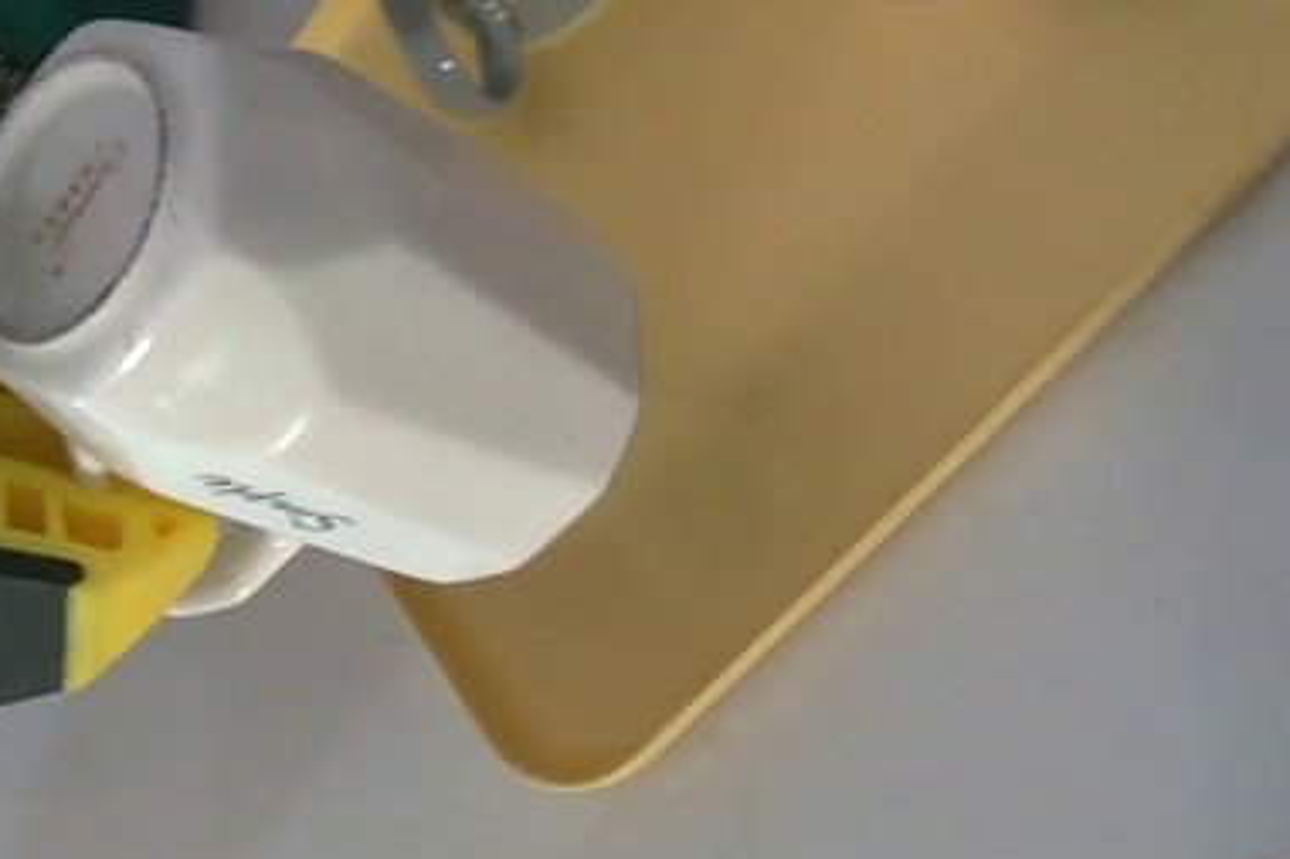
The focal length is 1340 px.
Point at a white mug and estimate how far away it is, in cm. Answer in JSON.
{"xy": [276, 297], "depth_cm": 19.3}
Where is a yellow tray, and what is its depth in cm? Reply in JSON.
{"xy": [877, 212], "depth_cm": 32.2}
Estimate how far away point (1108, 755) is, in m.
0.273
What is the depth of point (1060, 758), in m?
0.278
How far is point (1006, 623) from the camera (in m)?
0.289
